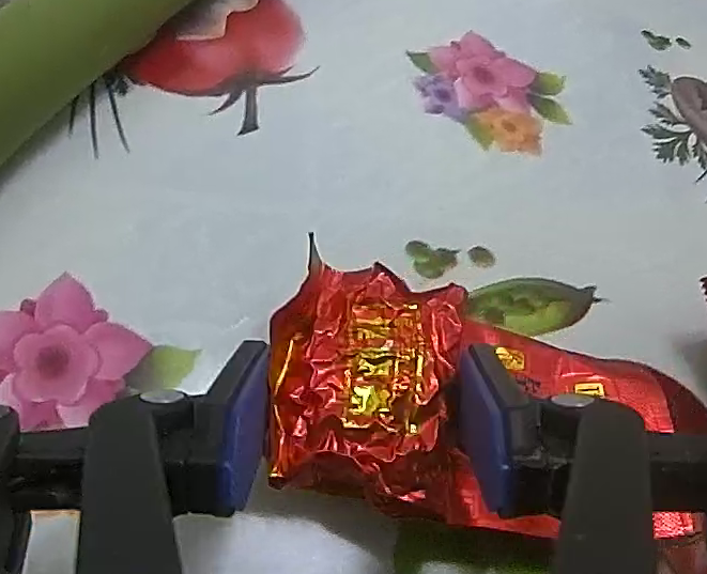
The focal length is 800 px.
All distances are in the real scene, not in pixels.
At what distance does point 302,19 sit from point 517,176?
9.1 cm

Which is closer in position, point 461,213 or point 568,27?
point 461,213

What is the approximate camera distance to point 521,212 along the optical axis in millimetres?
240

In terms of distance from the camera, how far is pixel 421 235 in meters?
0.225

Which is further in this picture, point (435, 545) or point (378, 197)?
point (378, 197)

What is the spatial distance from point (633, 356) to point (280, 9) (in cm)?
16.2

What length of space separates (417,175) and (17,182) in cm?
11.5

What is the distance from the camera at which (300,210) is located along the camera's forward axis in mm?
218

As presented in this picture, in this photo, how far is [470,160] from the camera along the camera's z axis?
0.246 m

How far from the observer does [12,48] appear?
0.190 m

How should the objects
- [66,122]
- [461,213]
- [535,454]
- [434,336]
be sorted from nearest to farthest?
[535,454]
[434,336]
[66,122]
[461,213]

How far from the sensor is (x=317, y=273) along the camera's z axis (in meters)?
0.164

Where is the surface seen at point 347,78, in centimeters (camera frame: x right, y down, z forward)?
(-0.2, -6.7, 25.2)

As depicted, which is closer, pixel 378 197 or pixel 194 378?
pixel 194 378

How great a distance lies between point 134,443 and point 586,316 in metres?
0.163

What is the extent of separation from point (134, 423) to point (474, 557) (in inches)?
3.90

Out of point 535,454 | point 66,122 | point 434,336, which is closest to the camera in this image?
point 535,454

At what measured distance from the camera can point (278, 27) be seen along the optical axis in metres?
0.257

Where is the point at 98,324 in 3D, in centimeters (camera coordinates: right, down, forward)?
(-6.1, 1.0, 18.5)

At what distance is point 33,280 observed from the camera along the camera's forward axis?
0.186 meters

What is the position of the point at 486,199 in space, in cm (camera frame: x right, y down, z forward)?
(4.0, -2.6, 23.9)

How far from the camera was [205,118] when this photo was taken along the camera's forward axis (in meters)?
0.227

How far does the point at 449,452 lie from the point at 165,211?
0.346 ft
